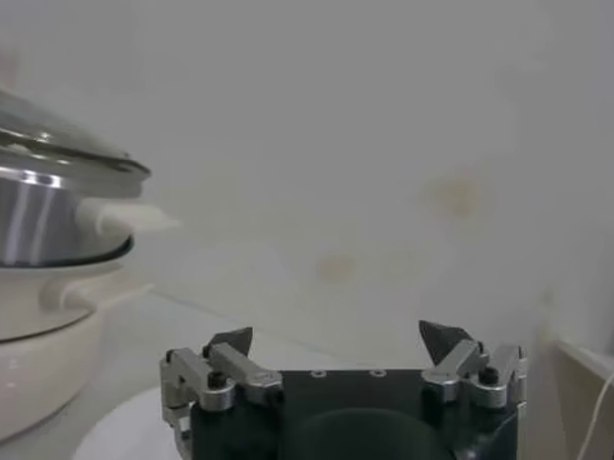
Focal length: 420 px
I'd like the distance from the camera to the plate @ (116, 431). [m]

The plate @ (116, 431) sits about 0.337 metres away.

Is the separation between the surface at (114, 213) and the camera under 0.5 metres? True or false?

true

